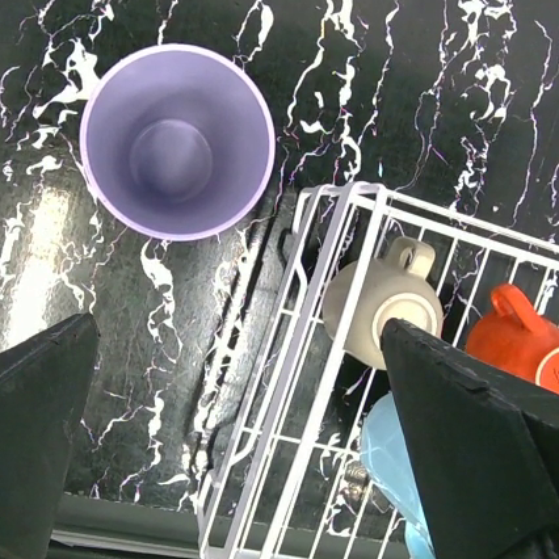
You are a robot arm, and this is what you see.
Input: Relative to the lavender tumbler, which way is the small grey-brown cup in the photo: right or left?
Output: Right.
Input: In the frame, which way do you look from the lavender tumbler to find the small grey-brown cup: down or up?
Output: Down.
